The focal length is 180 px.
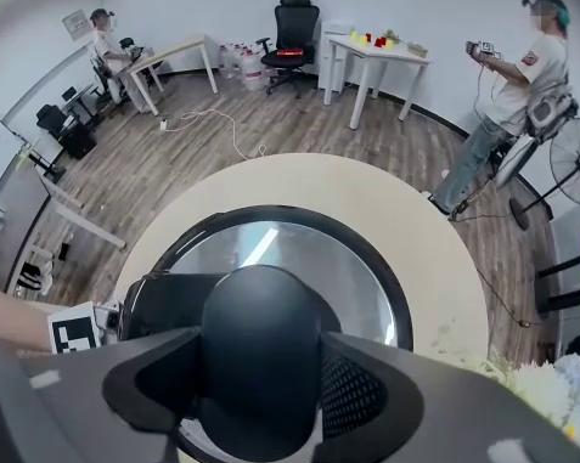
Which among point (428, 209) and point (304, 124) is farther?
point (304, 124)

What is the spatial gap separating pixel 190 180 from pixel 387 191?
5.020ft

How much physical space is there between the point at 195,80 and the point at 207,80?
295 mm

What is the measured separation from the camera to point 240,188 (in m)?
0.491

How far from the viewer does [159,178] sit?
1477 mm

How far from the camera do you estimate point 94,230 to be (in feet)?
2.833

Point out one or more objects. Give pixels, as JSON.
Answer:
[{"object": "black domed knob", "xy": [264, 354]}]

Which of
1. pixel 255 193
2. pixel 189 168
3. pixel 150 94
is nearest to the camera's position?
pixel 255 193

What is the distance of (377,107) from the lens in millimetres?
1978

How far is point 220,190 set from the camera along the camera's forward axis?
48.8 centimetres

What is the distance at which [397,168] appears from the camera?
1.542m

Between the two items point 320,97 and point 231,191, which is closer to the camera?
point 231,191

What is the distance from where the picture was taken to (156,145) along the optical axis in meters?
1.701

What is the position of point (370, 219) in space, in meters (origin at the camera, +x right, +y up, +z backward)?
(0.206, 0.032, -0.465)

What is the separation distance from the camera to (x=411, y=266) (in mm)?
412

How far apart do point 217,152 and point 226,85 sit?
5.181 feet

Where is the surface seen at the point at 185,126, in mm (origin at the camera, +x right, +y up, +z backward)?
(-1190, 1271, -1818)

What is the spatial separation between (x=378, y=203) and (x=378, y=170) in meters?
0.129
